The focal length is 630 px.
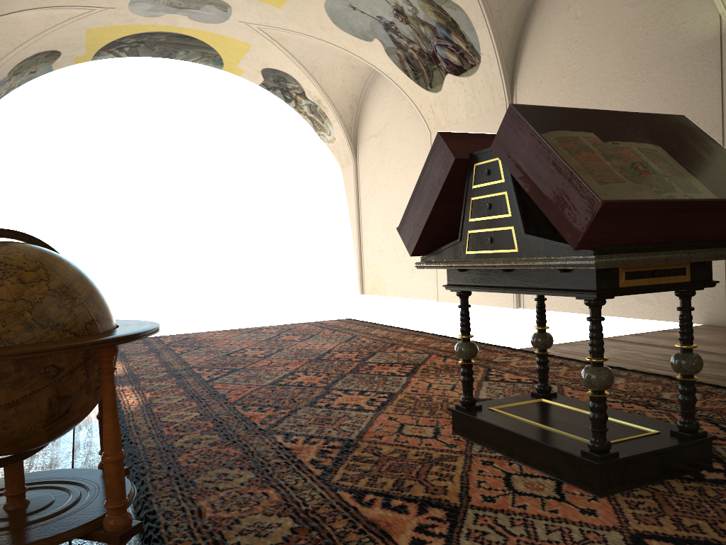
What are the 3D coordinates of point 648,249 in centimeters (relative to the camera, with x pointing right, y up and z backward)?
(134, 17, -295)

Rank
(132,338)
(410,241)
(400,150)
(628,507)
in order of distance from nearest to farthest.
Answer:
(132,338) → (628,507) → (410,241) → (400,150)

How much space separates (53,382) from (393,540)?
5.03 feet

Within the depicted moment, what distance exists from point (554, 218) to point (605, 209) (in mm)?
282

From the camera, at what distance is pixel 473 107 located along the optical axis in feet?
45.2

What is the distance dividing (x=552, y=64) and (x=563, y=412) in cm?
942

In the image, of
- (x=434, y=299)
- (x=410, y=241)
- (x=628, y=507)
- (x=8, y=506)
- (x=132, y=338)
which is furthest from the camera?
(x=434, y=299)

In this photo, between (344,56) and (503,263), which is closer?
(503,263)

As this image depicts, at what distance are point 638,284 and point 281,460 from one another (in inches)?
89.3

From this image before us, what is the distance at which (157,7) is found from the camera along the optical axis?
49.9ft

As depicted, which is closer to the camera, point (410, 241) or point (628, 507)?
point (628, 507)

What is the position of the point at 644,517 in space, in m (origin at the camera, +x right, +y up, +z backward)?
(1.25, -1.04, -2.80)

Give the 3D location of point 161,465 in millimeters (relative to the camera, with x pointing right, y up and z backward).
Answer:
(-1233, -1104, -3843)

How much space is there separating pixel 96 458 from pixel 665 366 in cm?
523

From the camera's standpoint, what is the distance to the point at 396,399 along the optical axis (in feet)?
17.3

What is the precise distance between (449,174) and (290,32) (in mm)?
13802

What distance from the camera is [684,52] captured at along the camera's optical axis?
30.1 ft

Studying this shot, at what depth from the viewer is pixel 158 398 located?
5.82 m

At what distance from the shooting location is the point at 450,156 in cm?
366

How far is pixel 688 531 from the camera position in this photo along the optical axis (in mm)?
2651

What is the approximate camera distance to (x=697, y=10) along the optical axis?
8.96m

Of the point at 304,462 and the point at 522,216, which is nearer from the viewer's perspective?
the point at 522,216

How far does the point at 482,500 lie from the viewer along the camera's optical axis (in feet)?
10.1
